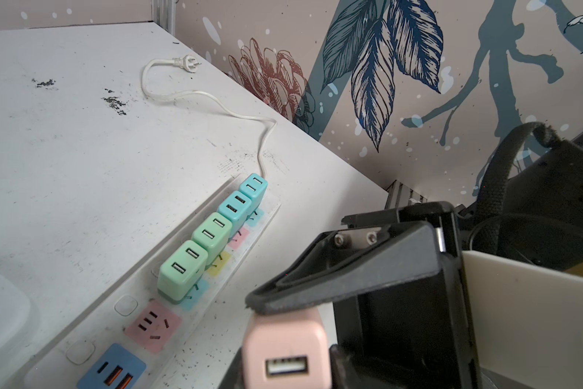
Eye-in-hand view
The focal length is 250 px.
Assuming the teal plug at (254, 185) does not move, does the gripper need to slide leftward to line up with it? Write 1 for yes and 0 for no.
1
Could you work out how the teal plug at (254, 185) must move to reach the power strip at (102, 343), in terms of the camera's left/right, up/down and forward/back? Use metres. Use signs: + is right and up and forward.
[-0.11, -0.14, -0.11]
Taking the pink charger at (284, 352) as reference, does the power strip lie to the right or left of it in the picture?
left
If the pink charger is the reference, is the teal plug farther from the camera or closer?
farther
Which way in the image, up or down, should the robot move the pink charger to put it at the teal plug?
up
